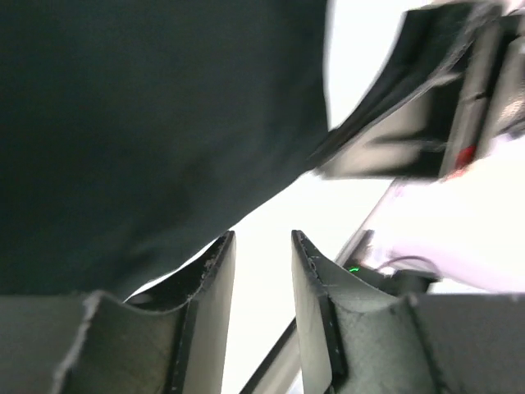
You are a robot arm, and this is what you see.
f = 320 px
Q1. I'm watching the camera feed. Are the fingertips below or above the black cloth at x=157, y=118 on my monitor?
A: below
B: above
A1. A

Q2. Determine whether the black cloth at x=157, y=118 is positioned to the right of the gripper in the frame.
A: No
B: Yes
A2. A

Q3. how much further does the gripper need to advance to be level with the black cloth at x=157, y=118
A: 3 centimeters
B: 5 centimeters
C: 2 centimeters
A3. B

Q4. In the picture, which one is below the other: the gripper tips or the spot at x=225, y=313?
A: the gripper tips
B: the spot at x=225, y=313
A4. B

